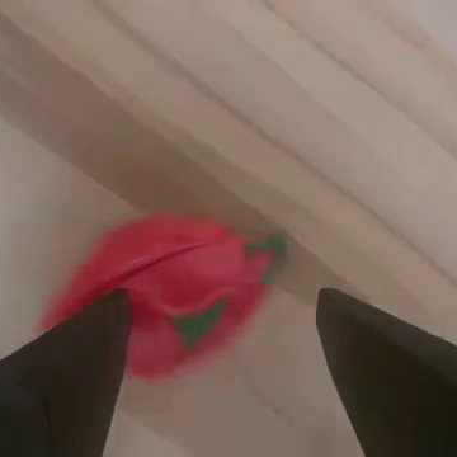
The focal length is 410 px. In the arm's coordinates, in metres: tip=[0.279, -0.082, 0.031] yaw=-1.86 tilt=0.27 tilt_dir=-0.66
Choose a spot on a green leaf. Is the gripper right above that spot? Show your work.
Green leaf: pixel (198, 326)
Where the gripper would land: (216, 281)
Error right in the image ~ -0.006 m
Error up in the image ~ -0.015 m
Image right, in the arm's axes = (cos(yaw), sin(yaw)) = (cos(-1.86), sin(-1.86)) = (-0.285, -0.958)
Image up, in the arm's axes = (-sin(yaw), cos(yaw)) = (0.958, -0.285)
Move = error right * image right + error up * image up = -0.006 * (-0.285, -0.958) + (-0.015) * (0.958, -0.285) = (-0.013, 0.010) m
Goal = tip + move = (0.279, -0.082) + (-0.013, 0.010) = (0.266, -0.072) m
Distance to move = sqrt((-0.013)**2 + 0.010**2) = 0.016 m
Lined up (within 0.02 m)? 0.016 < 0.02, so yes
